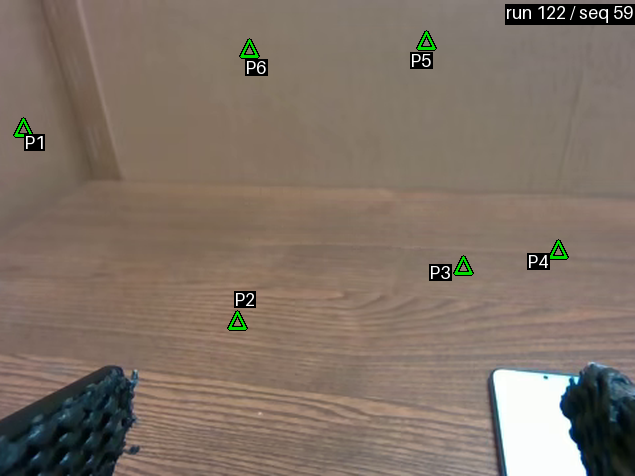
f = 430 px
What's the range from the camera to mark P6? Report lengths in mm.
574 mm or so.
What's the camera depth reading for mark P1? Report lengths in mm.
Its depth is about 630 mm.
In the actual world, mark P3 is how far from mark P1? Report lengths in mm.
The distance is about 631 mm.
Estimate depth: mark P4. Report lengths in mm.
It's 446 mm away.
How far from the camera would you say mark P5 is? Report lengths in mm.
Somewhere near 519 mm.
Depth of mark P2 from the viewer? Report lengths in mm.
It's 385 mm away.
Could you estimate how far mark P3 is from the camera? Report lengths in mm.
Around 432 mm.
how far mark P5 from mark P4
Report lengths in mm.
Roughly 293 mm in a straight line.
